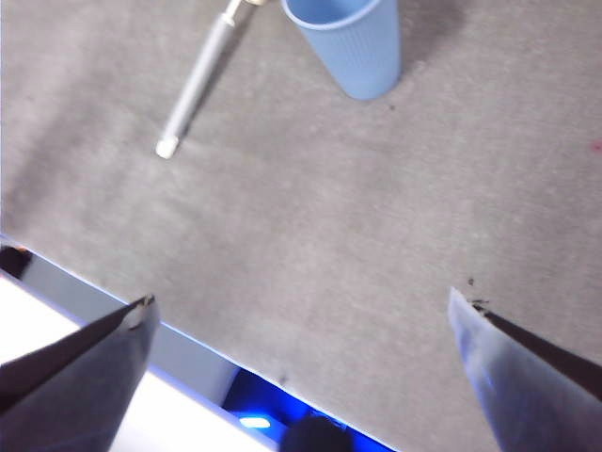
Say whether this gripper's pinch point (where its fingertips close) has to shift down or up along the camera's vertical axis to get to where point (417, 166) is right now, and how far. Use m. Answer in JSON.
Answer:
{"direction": "up", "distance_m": 0.074}

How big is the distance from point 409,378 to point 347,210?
0.279 meters

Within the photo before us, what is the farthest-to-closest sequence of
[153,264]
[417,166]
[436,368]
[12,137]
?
[12,137] > [153,264] > [417,166] > [436,368]

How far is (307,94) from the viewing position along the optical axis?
16.14 inches

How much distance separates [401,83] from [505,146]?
10.7 centimetres

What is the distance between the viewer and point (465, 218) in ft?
1.065

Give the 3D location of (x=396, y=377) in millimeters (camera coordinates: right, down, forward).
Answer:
(17, 30, 84)

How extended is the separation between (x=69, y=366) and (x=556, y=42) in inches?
15.67

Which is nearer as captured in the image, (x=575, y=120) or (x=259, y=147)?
(x=575, y=120)

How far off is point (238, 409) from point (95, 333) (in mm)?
44

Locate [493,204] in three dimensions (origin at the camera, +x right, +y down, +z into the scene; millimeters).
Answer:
(139, -15, 321)

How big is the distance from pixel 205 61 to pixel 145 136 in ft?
0.341

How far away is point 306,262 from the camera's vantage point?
35.8 centimetres

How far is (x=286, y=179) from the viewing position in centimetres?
38.9

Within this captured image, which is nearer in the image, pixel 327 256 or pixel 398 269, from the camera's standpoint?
pixel 398 269

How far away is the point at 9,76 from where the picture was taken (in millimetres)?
591

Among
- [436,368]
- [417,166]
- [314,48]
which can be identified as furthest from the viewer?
[417,166]

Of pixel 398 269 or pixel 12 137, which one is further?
pixel 12 137

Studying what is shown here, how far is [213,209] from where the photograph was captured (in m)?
0.406

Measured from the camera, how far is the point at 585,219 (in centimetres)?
29.6

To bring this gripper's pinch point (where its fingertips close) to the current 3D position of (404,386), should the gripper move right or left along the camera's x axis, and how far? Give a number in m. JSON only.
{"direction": "right", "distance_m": 0.018}

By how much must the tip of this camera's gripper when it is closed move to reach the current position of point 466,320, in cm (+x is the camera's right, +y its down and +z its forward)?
(4.1, -0.1, -2.3)

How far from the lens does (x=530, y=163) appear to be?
1.052 ft

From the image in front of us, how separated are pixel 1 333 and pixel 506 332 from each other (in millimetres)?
524

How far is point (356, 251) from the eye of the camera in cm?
34.5

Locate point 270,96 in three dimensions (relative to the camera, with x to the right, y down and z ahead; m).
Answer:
(-0.038, -0.128, 0.424)

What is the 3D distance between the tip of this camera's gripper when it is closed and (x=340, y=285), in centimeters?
21.0
